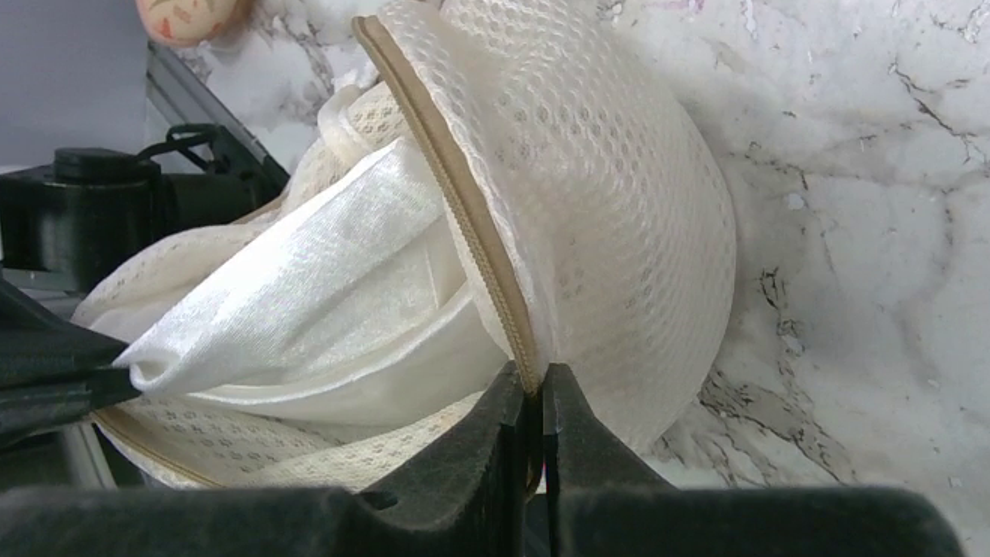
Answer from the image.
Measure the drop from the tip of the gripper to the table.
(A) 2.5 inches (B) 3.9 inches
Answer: (B)
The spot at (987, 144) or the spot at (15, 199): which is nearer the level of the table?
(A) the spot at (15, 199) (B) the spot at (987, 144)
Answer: (B)
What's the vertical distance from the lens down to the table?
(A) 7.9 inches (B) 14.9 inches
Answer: (A)
